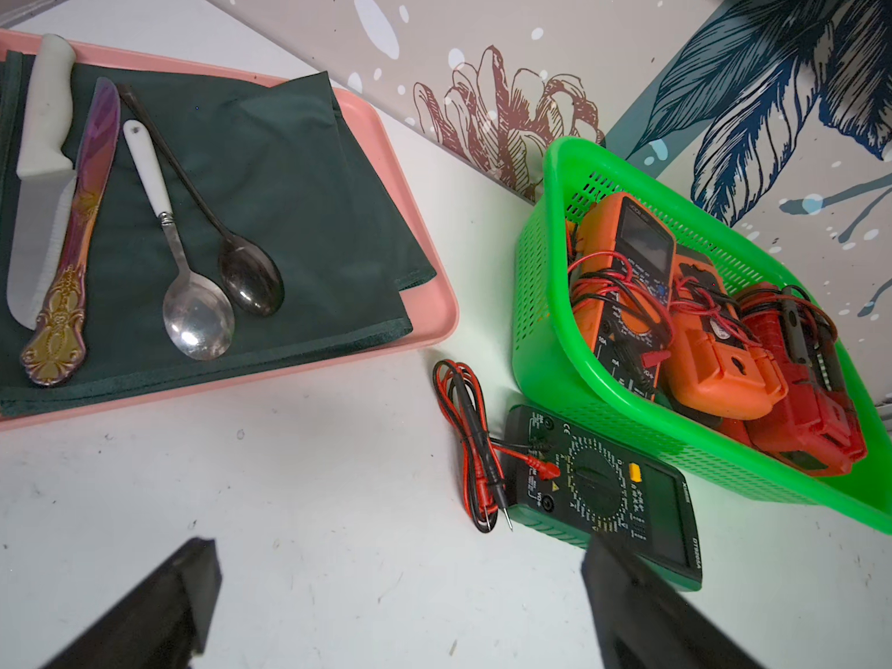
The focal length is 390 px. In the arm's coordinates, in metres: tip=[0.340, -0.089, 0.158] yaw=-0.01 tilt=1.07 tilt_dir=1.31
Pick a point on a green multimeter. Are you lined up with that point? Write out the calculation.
Green multimeter: pixel (615, 491)
Where the gripper would land, going straight down: (289, 569)
Offset right in the image ≈ 0.225 m
Offset up in the image ≈ 0.047 m
Image right, in the arm's axes = (cos(yaw), sin(yaw)) = (cos(-0.01), sin(-0.01)) = (1.000, -0.010)
Image up, in the arm's axes = (-sin(yaw), cos(yaw)) = (0.010, 1.000)
Move = offset right × image right + offset up × image up = 0.225 × (1.000, -0.010) + 0.047 × (0.010, 1.000) = (0.225, 0.045) m
Target = tip + move = (0.340, -0.089) + (0.225, 0.045) = (0.565, -0.044) m
Length of the move = √(0.225² + 0.045²) = 0.229 m
Lined up (within 0.02 m)? 0.229 ≥ 0.02, so no
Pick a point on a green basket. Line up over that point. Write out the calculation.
Green basket: pixel (566, 380)
Where the gripper would land, going straight down: (289, 569)
Offset right in the image ≈ 0.165 m
Offset up in the image ≈ 0.108 m
Image right, in the arm's axes = (cos(yaw), sin(yaw)) = (cos(-0.01), sin(-0.01)) = (1.000, -0.010)
Image up, in the arm's axes = (-sin(yaw), cos(yaw)) = (0.010, 1.000)
Move = offset right × image right + offset up × image up = 0.165 × (1.000, -0.010) + 0.108 × (0.010, 1.000) = (0.166, 0.106) m
Target = tip + move = (0.340, -0.089) + (0.166, 0.106) = (0.506, 0.017) m
Length of the move = √(0.166² + 0.106²) = 0.197 m
Lined up already (within 0.02 m)? 0.197 ≥ 0.02, so no
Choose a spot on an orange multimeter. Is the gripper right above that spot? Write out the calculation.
Orange multimeter: pixel (723, 376)
Where the gripper would land, going straight down: (289, 569)
Offset right in the image ≈ 0.299 m
Offset up in the image ≈ 0.122 m
Image right, in the arm's axes = (cos(yaw), sin(yaw)) = (cos(-0.01), sin(-0.01)) = (1.000, -0.010)
Image up, in the arm's axes = (-sin(yaw), cos(yaw)) = (0.010, 1.000)
Move = offset right × image right + offset up × image up = 0.299 × (1.000, -0.010) + 0.122 × (0.010, 1.000) = (0.300, 0.119) m
Target = tip + move = (0.340, -0.089) + (0.300, 0.119) = (0.640, 0.030) m
Length of the move = √(0.300² + 0.119²) = 0.323 m
Lined up (within 0.02 m)? 0.323 ≥ 0.02, so no
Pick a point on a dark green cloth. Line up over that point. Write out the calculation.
Dark green cloth: pixel (268, 152)
Where the gripper would land, going straight down: (289, 569)
Offset right in the image ≈ -0.060 m
Offset up in the image ≈ 0.274 m
Image right, in the arm's axes = (cos(yaw), sin(yaw)) = (cos(-0.01), sin(-0.01)) = (1.000, -0.010)
Image up, in the arm's axes = (-sin(yaw), cos(yaw)) = (0.010, 1.000)
Move = offset right × image right + offset up × image up = -0.060 × (1.000, -0.010) + 0.274 × (0.010, 1.000) = (-0.057, 0.275) m
Target = tip + move = (0.340, -0.089) + (-0.057, 0.275) = (0.283, 0.186) m
Length of the move = √((-0.057)² + 0.275²) = 0.281 m
Lined up already (within 0.02 m)? 0.281 ≥ 0.02, so no
